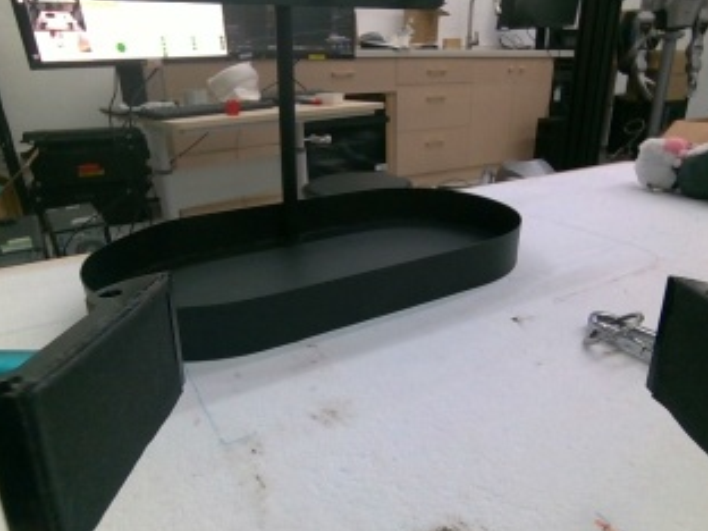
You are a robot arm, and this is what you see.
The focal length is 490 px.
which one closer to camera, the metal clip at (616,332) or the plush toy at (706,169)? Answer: metal clip
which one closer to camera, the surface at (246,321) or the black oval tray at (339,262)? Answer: surface at (246,321)
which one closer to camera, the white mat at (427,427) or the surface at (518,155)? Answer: white mat at (427,427)
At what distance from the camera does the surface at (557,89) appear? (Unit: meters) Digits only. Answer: 3.442
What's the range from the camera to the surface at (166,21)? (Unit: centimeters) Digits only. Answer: 154.1
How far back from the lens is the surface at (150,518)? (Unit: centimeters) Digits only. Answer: 15.9
